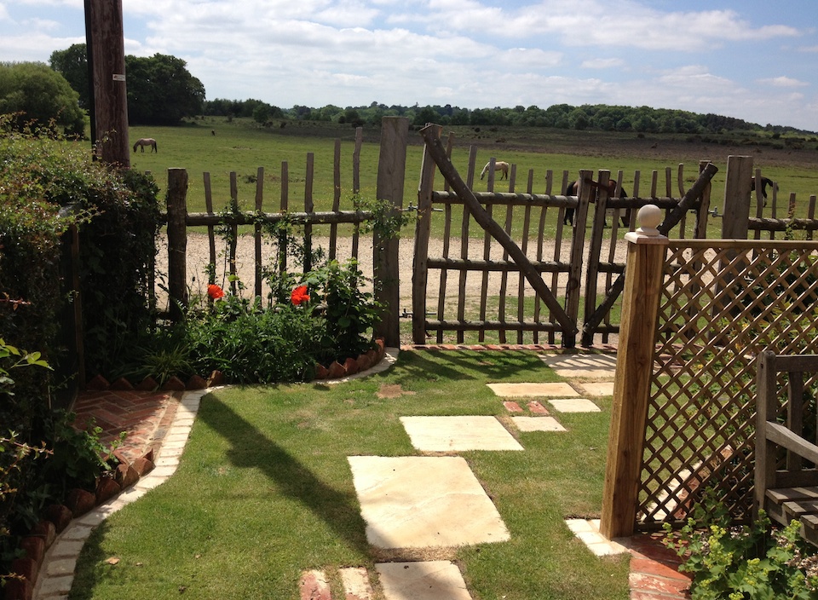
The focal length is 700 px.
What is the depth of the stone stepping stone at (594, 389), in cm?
609.0
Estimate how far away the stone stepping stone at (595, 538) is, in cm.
352.1
